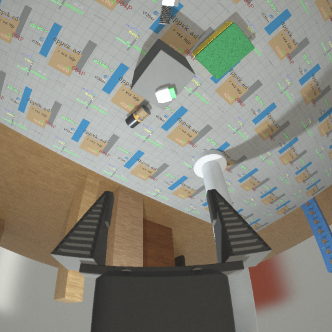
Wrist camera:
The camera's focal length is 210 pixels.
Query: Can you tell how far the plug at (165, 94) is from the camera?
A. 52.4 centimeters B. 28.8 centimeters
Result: B
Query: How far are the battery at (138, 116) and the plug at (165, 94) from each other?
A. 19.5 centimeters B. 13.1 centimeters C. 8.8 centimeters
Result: B
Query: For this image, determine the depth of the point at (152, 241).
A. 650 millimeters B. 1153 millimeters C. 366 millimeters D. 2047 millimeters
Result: D
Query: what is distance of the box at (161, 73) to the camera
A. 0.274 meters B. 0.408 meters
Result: A
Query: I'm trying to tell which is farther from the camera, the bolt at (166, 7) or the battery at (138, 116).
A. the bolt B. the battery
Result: B
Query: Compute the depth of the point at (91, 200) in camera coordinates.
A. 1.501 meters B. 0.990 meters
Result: A
